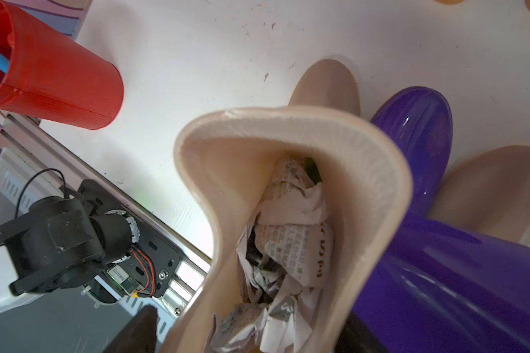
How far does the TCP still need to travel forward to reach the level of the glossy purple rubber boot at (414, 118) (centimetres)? 18.8 cm
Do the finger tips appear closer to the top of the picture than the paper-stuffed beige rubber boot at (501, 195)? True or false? false
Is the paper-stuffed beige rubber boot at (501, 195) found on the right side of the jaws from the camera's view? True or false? true
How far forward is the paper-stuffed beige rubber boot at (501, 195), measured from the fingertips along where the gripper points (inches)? 5.5 in
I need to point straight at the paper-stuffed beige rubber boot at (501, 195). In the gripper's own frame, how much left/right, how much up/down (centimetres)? right: 22.7 cm, then down: 3.8 cm
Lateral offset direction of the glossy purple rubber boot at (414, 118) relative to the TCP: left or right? right
